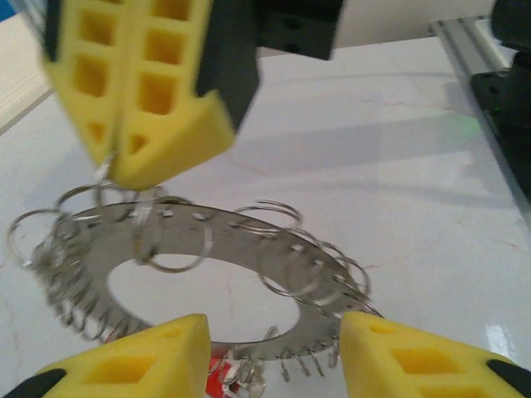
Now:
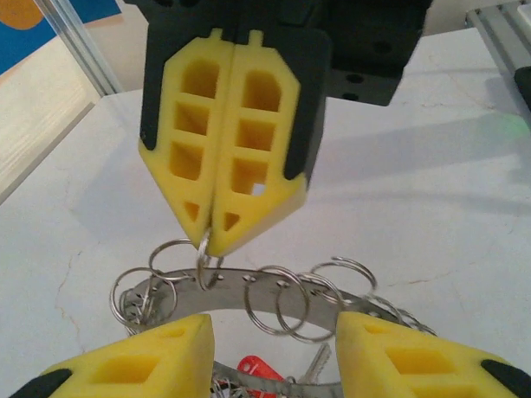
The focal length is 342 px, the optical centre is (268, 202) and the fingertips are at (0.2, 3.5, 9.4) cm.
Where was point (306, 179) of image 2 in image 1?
[226, 108]
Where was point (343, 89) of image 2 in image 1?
[282, 38]
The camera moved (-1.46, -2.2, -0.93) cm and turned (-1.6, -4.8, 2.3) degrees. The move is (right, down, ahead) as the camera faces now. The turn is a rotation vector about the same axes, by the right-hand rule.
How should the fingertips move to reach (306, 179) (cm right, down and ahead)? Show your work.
Match in image 1: (226, 108)
Lens distortion: small
Without the rotation = (226, 108) rotated by (1.6, 4.8, -2.3) degrees = (251, 100)
Parallax in y = 100 - 179 = -79 px
Pixels from centre = 100 - 202 = -102 px
Depth = (focal length * move down - pixels from centre * move ahead) / parallax = (342 * (-2.2) - (-102) * (-0.93)) / (-79) = (-752.4 - 94.86) / (-79) = -847.26 / (-79) = 10.7 cm
Right of the camera = (x - centre x) * depth / focal length = (306 - 268) * 10.7 / 342 = 1.2 cm
Down from the camera = (y - centre y) * depth / focal length = (179 - 202) * 10.7 / 342 = -0.7 cm
From the fingertips = (right, down, depth) - fingertips = (1.2, -0.7, 10.7) - (0.2, 3.5, 9.4) = (1.0, -4.2, 1.3) cm
If I closed now, would that point be between the fingertips? no
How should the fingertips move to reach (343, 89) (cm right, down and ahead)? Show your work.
Match in image 1: (282, 38)
Lens distortion: small
Without the rotation = (282, 38) rotated by (1.6, 4.8, -2.3) degrees = (304, 24)
Parallax in y = 24 - 89 = -65 px
Pixels from centre = 24 - 202 = -178 px
Depth = (focal length * move down - pixels from centre * move ahead) / parallax = (342 * (-2.2) - (-178) * (-0.93)) / (-65) = (-752.4 - 165.54) / (-65) = -917.94 / (-65) = 14.1 cm
Right of the camera = (x - centre x) * depth / focal length = (343 - 268) * 14.1 / 342 = 3.1 cm
Down from the camera = (y - centre y) * depth / focal length = (89 - 202) * 14.1 / 342 = -4.7 cm
From the fingertips = (right, down, depth) - fingertips = (3.1, -4.7, 14.1) - (0.2, 3.5, 9.4) = (2.9, -8.2, 4.7) cm
If I closed now, would that point be between the fingertips? no
